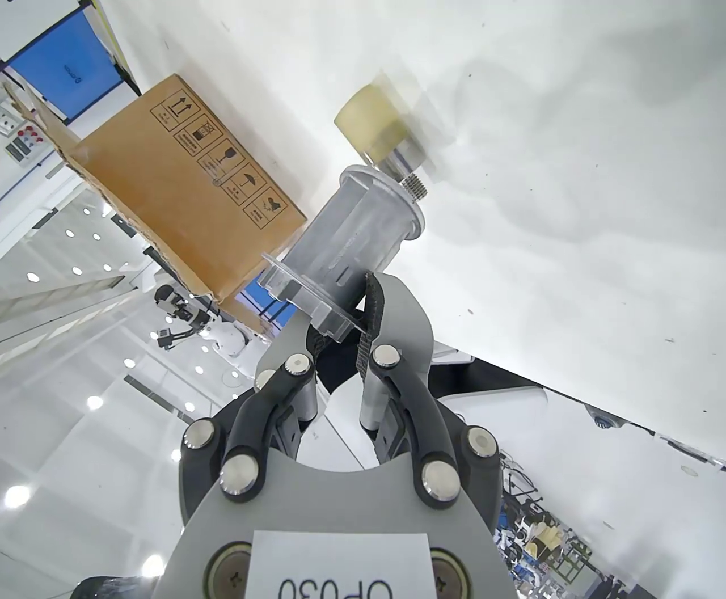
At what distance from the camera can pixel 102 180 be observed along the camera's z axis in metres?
0.30

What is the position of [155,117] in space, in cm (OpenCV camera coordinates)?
(-22.0, -21.1, 31.0)

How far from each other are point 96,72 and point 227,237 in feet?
15.08

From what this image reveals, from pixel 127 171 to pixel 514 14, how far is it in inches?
15.07

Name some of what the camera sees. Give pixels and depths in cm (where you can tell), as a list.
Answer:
- cream cap [368, 121]: 13.5 cm
- box [187, 187]: 32.5 cm
- cylinder [352, 239]
- table [566, 199]

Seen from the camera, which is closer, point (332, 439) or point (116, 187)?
point (116, 187)

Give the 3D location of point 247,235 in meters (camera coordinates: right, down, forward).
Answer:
(-0.123, -0.076, 0.348)

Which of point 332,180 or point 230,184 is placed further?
point 230,184

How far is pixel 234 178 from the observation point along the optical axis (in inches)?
13.40

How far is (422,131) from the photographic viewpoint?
0.448 ft

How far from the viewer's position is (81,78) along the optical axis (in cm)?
287.3

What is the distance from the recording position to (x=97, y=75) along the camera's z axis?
9.823 ft

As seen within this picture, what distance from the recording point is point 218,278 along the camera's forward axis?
338 mm

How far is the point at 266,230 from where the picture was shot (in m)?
0.36

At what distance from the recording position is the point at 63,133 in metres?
0.30

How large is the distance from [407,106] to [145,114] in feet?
1.10

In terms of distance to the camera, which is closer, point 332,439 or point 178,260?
point 178,260

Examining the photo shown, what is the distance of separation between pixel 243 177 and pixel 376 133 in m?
0.26
